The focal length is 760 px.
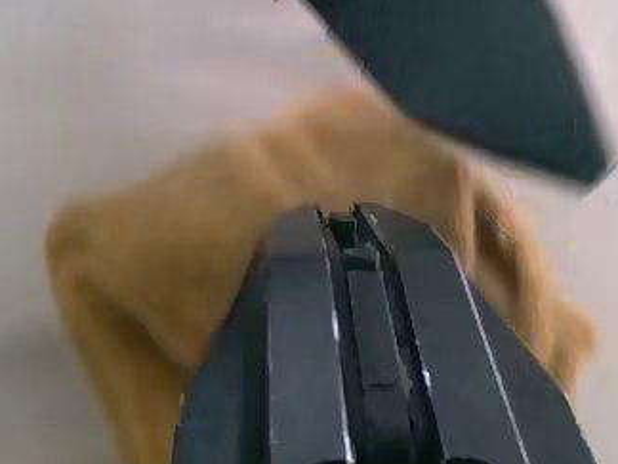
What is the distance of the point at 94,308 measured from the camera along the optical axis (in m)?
0.122

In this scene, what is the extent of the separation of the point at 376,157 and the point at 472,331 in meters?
0.066

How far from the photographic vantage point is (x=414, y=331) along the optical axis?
70 mm

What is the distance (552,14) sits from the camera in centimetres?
11.5

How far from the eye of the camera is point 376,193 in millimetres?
131

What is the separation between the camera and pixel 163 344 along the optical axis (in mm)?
118

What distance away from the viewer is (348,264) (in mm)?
79

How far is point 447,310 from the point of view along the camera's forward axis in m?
0.072

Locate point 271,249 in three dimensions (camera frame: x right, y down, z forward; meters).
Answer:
(-0.004, 0.002, 0.081)

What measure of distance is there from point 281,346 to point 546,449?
2.3 cm

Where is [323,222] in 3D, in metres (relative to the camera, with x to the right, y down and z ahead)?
(0.002, -0.001, 0.096)

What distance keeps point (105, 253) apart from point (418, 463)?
2.96 inches

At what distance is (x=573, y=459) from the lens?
0.207 ft

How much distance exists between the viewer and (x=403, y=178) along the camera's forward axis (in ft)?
0.436

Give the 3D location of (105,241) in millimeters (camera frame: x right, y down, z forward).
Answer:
(-34, 1, 123)
